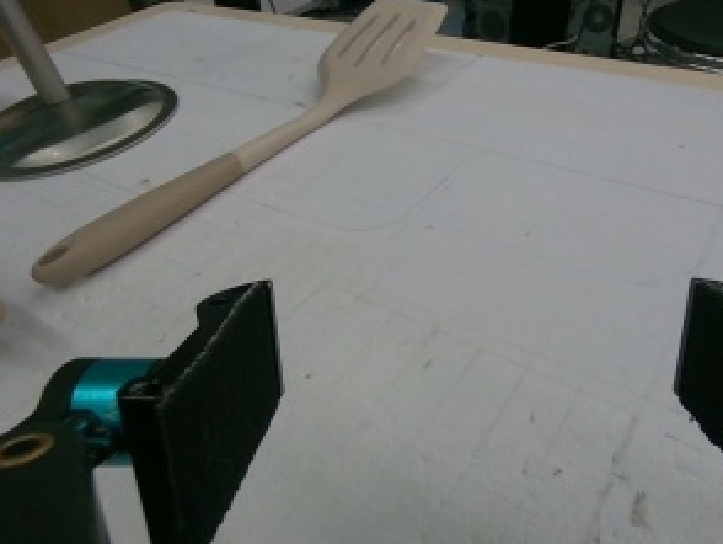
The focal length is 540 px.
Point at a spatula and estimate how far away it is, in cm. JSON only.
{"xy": [375, 52], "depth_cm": 36.3}
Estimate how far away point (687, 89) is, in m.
0.34
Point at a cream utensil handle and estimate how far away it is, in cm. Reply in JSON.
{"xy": [124, 227], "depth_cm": 25.7}
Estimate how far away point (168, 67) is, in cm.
45.4
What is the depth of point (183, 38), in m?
0.51
